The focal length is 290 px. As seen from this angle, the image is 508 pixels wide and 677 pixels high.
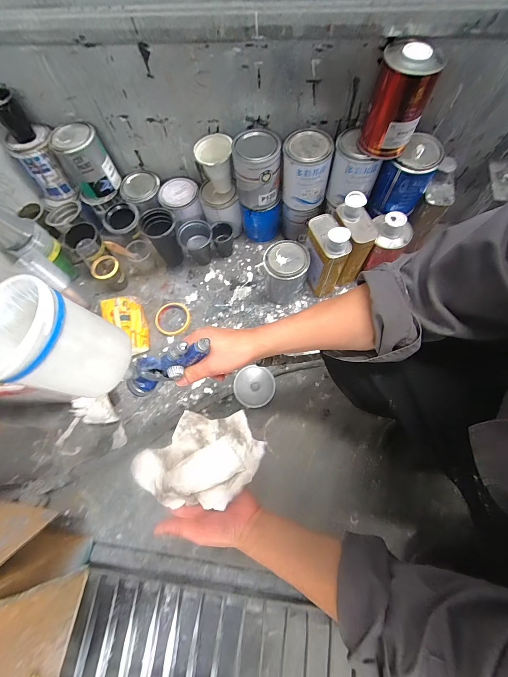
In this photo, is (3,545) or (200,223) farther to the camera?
(200,223)

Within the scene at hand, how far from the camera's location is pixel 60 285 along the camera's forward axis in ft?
2.406

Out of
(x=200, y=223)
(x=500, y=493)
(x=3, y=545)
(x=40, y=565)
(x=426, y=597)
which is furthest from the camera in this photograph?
(x=200, y=223)

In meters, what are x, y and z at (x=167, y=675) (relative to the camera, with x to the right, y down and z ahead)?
(-0.160, 0.621, 0.526)

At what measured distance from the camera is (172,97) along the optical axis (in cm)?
62.6

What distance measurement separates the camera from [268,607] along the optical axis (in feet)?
1.844

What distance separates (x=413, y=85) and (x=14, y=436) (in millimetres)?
987

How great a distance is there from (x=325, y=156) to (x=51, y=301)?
0.600 m

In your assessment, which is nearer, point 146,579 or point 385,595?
point 385,595

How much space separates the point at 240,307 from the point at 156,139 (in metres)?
0.469

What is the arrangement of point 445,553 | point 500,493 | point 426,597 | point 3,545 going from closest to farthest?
point 426,597
point 500,493
point 3,545
point 445,553

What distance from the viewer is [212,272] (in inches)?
32.78

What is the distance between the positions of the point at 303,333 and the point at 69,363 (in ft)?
0.855

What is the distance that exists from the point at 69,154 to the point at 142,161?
0.602ft

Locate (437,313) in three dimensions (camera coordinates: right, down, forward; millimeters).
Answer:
(212, -29, 329)

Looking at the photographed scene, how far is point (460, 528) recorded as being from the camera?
57.4 centimetres

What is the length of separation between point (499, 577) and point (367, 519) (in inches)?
8.69

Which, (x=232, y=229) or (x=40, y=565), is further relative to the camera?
(x=232, y=229)

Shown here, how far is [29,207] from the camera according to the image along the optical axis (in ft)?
2.401

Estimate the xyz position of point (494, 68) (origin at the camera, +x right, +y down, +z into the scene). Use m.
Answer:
(0.433, -0.485, 0.514)

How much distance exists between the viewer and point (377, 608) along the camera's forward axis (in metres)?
0.271

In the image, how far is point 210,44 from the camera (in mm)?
517

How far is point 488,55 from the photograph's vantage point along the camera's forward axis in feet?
1.621
